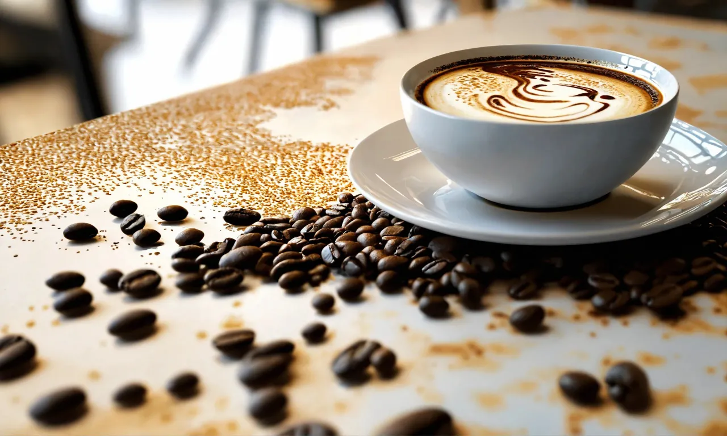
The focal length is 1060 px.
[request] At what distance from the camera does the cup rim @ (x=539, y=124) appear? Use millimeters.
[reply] 380
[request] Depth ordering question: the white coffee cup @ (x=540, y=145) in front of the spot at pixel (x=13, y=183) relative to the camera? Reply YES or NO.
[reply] YES.
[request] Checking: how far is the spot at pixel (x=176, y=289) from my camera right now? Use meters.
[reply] 0.392
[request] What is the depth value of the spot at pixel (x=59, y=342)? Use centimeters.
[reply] 36.3
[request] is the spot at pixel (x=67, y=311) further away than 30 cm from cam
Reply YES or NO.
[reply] YES.
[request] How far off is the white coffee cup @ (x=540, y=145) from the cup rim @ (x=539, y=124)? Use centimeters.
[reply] 0.8
